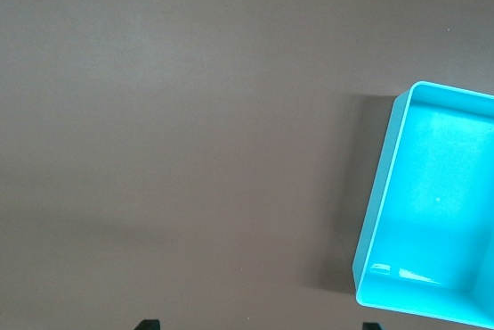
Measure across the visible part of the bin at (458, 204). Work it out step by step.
Actual size ~ 31.8 cm
Edges: (436, 318), (492, 95)
Size in the image = sqrt((492 - 436)**2 + (318 - 95)**2) = 230 px
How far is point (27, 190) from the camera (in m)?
0.585
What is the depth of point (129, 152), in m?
0.566
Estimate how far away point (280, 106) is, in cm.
54.5
